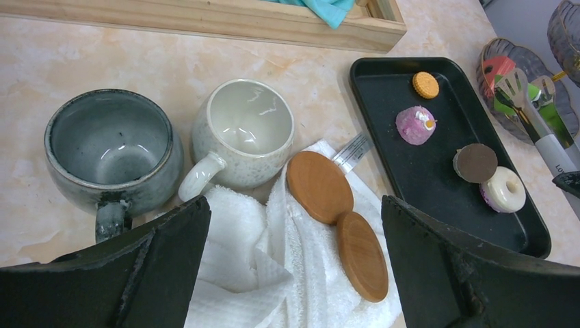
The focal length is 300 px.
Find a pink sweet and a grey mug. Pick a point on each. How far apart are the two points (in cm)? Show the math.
Pink sweet: at (416, 119), depth ≈ 40.9 cm
Grey mug: at (113, 147), depth ≈ 27.8 cm
Gap in the image plane ≈ 34.3 cm
Depth gap = 40.9 − 27.8 = 13.1 cm
Total distance = √(gap in the image plane² + depth gap²) = √(34.3² + 13.1²) = 36.7 cm
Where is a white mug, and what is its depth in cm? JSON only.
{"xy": [242, 129], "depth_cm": 32.9}
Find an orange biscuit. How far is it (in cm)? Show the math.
Position in the image: (425, 85)
Edge pixels: (415, 74), (436, 95)
Size in the image = √((436 − 415)² + (95 − 74)²) = 30 px
Real size ≈ 4.8 cm
Depth = focal length × real size ÷ size in the image = 300 × 4.8 ÷ 30 = 48.0 cm
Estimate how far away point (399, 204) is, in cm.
12.7
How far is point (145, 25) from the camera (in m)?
0.34
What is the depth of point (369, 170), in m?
0.39
